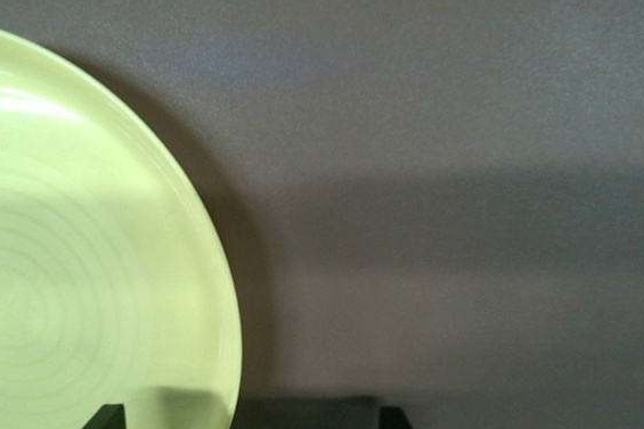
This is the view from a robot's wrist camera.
(1) If the end effector wanted to touch the yellow plate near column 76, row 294, how should it shift along each of its own axes?
a) right: 6.2 cm, then down: 4.9 cm, then back: 0.6 cm
b) left: 6.2 cm, then up: 4.9 cm, then back: 0.6 cm
c) right: 6.2 cm, then up: 4.9 cm, then back: 0.6 cm
d) left: 6.2 cm, then down: 4.9 cm, then back: 0.6 cm
Solution: b
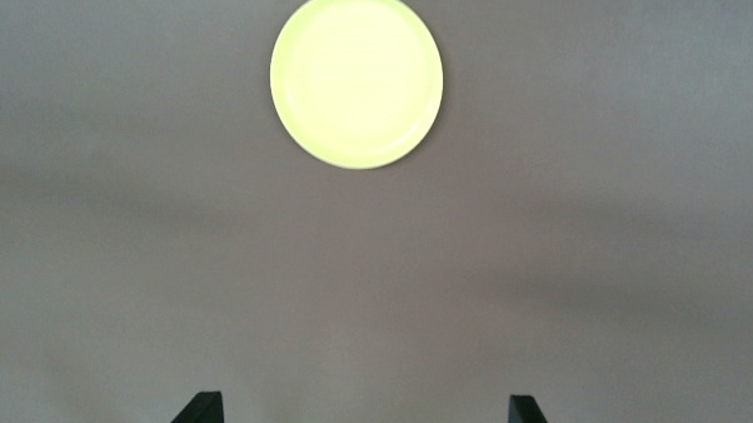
(2) If the end effector wanted to touch the yellow plate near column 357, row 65, how should it shift along each of its own axes?
a) right: 3.6 cm, then up: 19.6 cm, then forward: 38.9 cm
b) right: 3.6 cm, then down: 19.6 cm, then forward: 38.9 cm
c) left: 3.6 cm, then up: 19.6 cm, then forward: 38.9 cm
d) left: 3.6 cm, then down: 19.6 cm, then forward: 38.9 cm
Solution: c
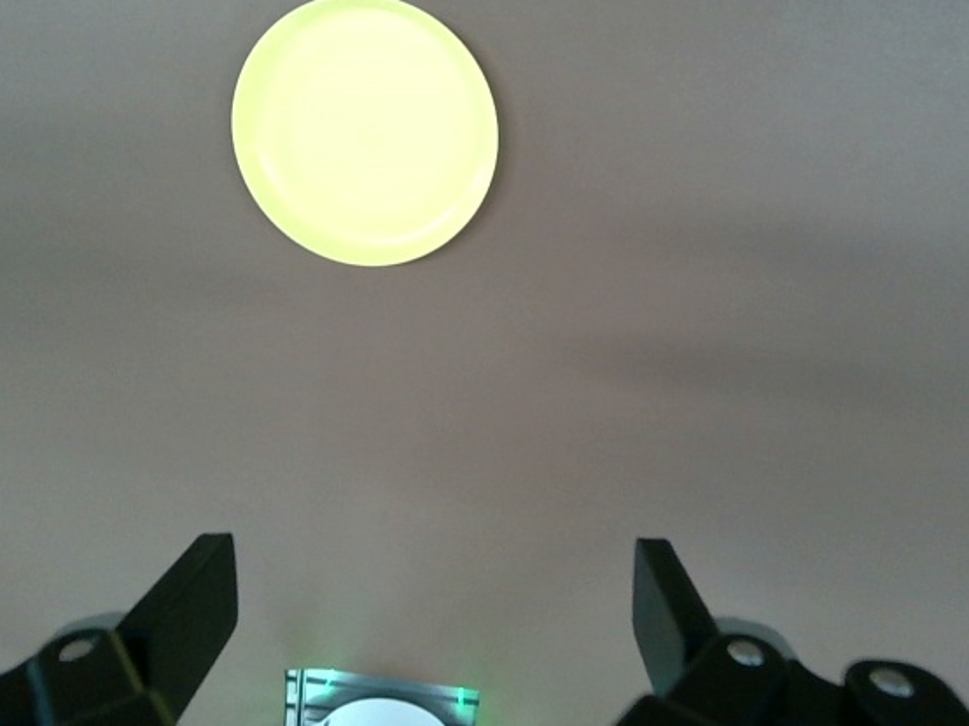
(3) If the end effector wanted to touch the yellow plate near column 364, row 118, how should it shift along each of its own axes?
a) right: 7.3 cm, then up: 15.7 cm, then forward: 33.8 cm
b) left: 7.3 cm, then up: 15.7 cm, then forward: 33.8 cm
c) right: 7.3 cm, then down: 15.7 cm, then forward: 33.8 cm
d) left: 7.3 cm, then down: 15.7 cm, then forward: 33.8 cm
Solution: b
